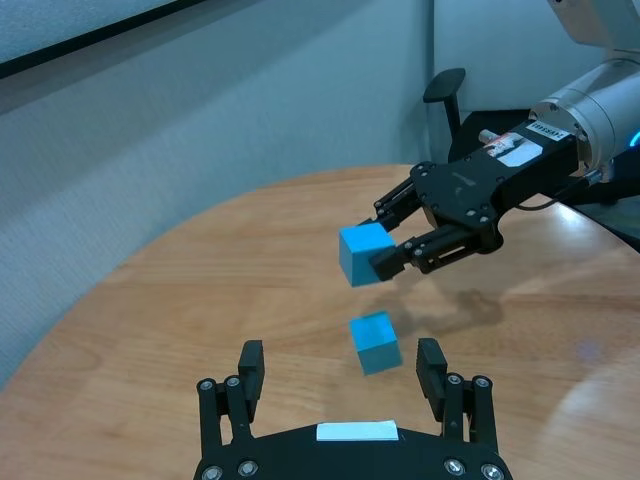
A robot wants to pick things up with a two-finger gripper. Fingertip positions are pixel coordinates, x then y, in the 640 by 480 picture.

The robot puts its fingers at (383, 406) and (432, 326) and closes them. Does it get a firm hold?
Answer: No

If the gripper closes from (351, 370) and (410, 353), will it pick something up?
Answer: Yes

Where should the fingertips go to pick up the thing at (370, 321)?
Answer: [[344, 358], [410, 340]]

